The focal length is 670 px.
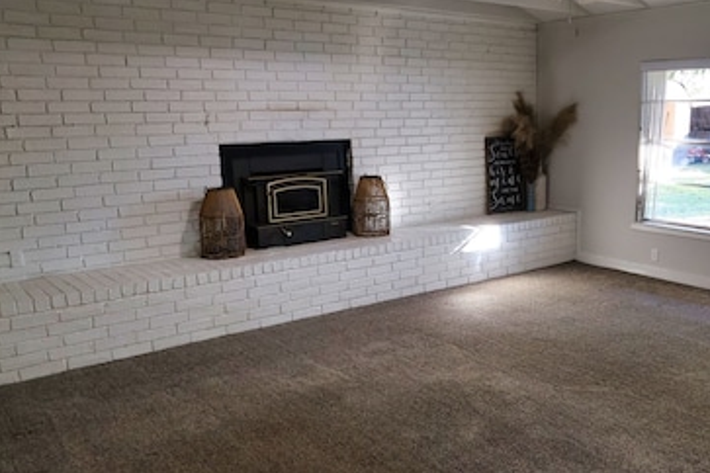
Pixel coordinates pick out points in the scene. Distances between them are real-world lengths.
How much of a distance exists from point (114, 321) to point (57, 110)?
1421 millimetres

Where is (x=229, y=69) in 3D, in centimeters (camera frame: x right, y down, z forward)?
(-90, -125, 527)

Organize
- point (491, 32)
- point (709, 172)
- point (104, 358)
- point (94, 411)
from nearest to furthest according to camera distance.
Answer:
1. point (94, 411)
2. point (104, 358)
3. point (709, 172)
4. point (491, 32)

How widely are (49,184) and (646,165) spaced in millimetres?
4799

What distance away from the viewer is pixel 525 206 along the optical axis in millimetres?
6864

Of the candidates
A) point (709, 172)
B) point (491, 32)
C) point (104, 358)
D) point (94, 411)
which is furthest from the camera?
point (491, 32)

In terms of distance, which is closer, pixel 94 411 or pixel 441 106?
pixel 94 411

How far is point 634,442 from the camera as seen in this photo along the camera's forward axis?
298 cm

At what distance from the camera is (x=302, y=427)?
344 centimetres

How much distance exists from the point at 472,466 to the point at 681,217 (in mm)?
3962

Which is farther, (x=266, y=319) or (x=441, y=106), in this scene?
(x=441, y=106)

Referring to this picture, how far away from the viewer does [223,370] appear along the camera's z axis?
14.2 feet

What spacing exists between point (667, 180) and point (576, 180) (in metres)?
0.98

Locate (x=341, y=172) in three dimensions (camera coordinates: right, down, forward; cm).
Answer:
(-9, -54, 584)

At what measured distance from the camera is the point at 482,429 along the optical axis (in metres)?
3.25

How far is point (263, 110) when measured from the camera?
545 centimetres

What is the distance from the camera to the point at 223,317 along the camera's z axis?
4954mm

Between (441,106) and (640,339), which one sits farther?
(441,106)

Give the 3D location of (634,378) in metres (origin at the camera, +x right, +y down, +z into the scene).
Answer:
(1.63, 0.83, 3.70)

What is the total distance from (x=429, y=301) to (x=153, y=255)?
6.98ft

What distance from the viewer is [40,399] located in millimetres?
4043

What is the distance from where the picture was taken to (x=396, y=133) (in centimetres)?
609

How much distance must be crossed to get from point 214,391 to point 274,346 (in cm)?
76
